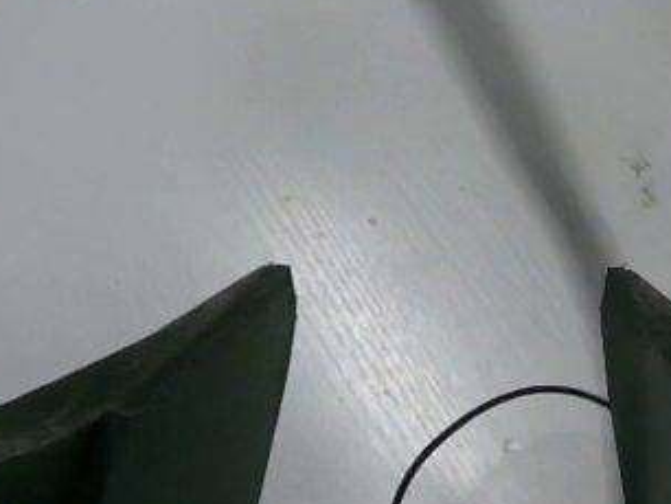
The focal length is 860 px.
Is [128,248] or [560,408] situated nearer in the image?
[560,408]

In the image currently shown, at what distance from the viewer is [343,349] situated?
1.132 ft

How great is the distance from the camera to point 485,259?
346 millimetres

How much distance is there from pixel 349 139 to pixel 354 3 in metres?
0.076

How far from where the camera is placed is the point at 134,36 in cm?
43.0

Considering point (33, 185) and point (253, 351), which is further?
point (33, 185)

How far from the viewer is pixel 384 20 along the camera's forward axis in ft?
1.324

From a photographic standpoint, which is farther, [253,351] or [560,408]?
[560,408]

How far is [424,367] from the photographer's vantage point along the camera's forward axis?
1.098 feet

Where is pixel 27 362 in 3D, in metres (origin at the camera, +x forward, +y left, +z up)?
(0.373, 0.121, -0.043)

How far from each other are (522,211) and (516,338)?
0.054 m

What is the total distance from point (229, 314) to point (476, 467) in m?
0.217

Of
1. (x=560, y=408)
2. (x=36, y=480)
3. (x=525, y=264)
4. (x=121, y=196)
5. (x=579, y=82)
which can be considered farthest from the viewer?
(x=121, y=196)

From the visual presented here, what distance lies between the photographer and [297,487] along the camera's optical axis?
328 millimetres

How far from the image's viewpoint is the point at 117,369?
0.340 feet

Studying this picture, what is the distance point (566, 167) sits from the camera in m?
0.353

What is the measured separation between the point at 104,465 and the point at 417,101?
31.7cm

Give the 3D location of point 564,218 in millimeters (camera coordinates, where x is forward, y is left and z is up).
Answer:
(345, -94, 14)

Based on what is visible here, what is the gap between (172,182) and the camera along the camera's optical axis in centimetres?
39.3

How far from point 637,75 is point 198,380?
311 millimetres

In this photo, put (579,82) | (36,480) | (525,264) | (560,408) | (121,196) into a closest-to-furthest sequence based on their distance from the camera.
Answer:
(36,480) → (560,408) → (525,264) → (579,82) → (121,196)

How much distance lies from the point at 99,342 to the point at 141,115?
10.8 centimetres

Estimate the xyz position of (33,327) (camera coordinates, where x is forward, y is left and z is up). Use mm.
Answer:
(379, 121, -30)
